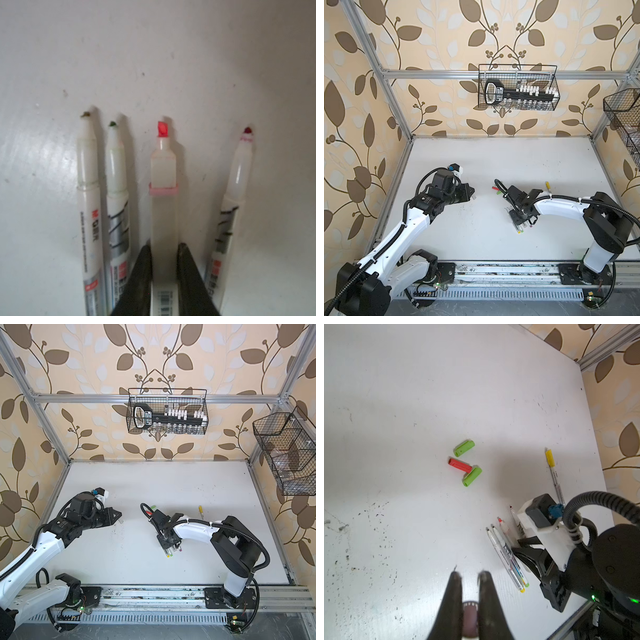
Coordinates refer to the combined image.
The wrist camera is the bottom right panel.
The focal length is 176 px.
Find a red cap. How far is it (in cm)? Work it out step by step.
Location: (460, 465)
Opposite edges: (448, 460), (471, 470)
Span in the image = √((471 - 448)² + (470 - 460)²) = 25 px
Real span ≈ 4.2 cm
Depth = focal length × real span / span in the image = 176 × 4.2 / 25 = 29.6 cm
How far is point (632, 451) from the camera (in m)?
0.595
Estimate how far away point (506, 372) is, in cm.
41.0
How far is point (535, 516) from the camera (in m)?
0.237
